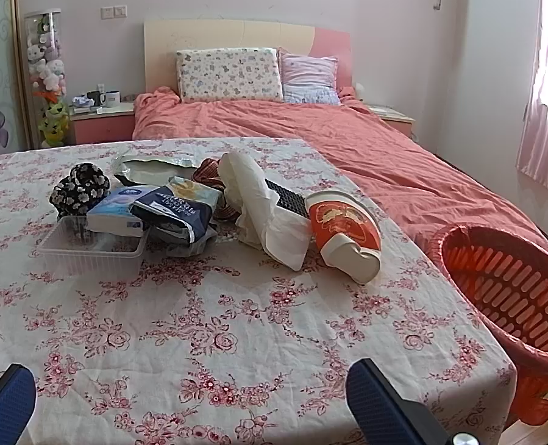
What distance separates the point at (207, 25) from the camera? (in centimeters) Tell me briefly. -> Along the camera's viewing axis, the point at (207, 25) is 228.3 cm out.
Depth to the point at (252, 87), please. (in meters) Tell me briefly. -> From the lens, the point at (252, 87) is about 2.334 m away.
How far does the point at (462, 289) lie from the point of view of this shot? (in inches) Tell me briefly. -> Seen from the camera, the point at (462, 289) lies at a depth of 21.6 in.
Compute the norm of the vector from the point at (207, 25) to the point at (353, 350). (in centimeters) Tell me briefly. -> The 3D distance between the point at (207, 25) and the point at (353, 350) comes to 251.8 cm.
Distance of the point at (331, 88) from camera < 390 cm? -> Yes
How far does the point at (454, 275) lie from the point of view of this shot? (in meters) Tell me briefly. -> The depth of the point at (454, 275) is 0.537 m.
